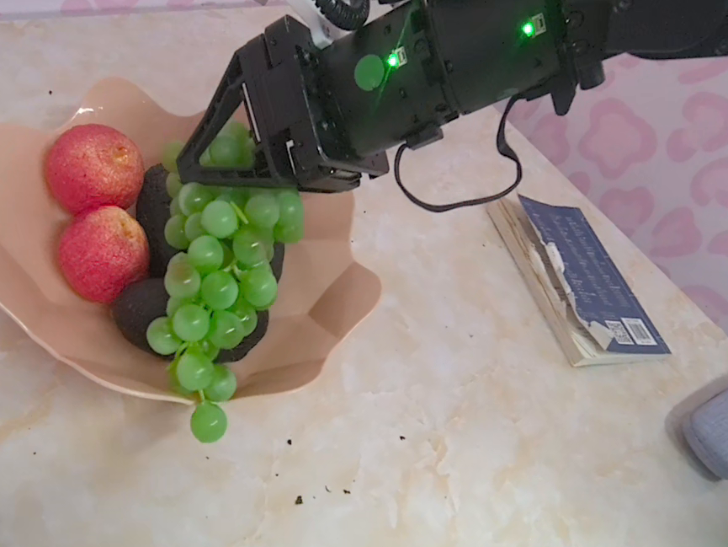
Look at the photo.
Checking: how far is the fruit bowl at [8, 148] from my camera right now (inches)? Looks like 13.2 in.
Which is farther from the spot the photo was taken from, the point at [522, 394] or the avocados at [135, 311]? Looks like the point at [522, 394].
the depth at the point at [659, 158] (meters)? Depth: 0.723 m.
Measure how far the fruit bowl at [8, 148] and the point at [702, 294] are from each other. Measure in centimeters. Best guess: 74.1 cm.
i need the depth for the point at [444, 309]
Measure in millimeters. Estimated at 495 mm.
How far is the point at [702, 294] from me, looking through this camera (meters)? Looks like 0.726 m.
